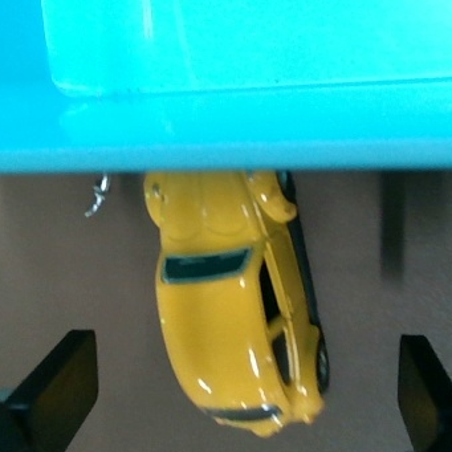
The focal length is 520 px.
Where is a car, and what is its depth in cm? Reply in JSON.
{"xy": [245, 347], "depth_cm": 15.3}
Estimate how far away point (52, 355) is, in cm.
13.3
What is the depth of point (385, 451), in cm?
18.7
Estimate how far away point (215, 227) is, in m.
0.160
